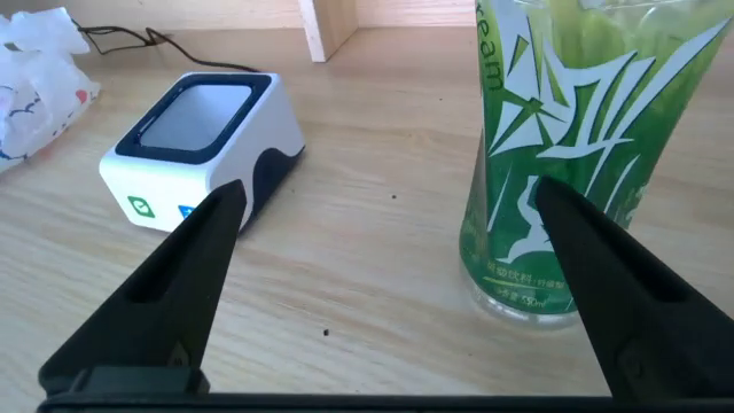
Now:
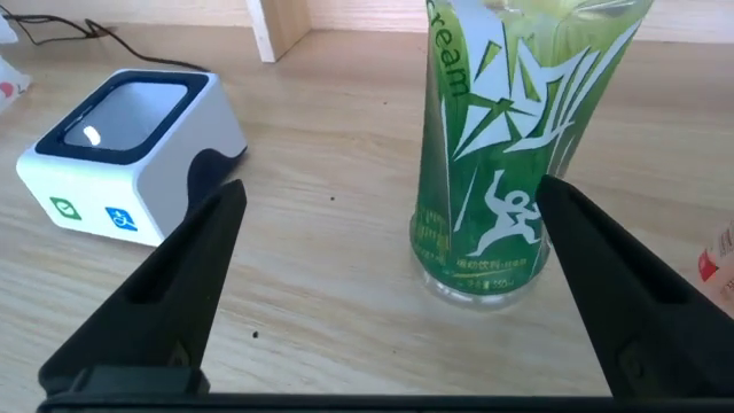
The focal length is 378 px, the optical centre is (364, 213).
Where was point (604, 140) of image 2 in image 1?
[686, 132]
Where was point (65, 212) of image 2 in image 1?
[141, 210]
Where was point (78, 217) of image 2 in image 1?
[152, 215]
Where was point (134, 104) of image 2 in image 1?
[200, 106]
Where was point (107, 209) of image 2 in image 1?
[180, 207]
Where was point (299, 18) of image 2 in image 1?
[348, 17]
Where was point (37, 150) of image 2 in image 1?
[117, 152]
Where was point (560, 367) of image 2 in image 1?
hidden
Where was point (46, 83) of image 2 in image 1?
[113, 89]
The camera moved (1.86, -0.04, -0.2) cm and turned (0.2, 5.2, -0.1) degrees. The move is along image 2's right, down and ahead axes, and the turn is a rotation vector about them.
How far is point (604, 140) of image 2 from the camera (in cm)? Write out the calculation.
In image 1: (686, 132)
Lens distortion: small
With the camera's turn undone = (686, 132) rotated by (-0.2, -5.2, 0.1) degrees = (631, 139)
Shift in x = 631 - 604 = 27 px
Pixels from centre = 631 - 364 = 267 px
Depth = (focal length · move right - pixels from centre · move ahead) / shift = (378 · 1.86 - 267 · (-0.2)) / 27 = (703.08 - (-53.4)) / 27 = 756.48 / 27 = 28.0 cm
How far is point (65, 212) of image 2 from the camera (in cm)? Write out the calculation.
In image 1: (141, 210)
Lens distortion: small
With the camera's turn undone = (141, 210) rotated by (-0.2, -5.2, 0.1) degrees = (92, 211)
Shift in x = 92 - 65 = 27 px
Pixels from centre = 92 - 364 = -272 px
Depth = (focal length · move right - pixels from centre · move ahead) / shift = (378 · 1.86 - (-272) · (-0.2)) / 27 = (703.08 - 54.4) / 27 = 648.68 / 27 = 24.0 cm
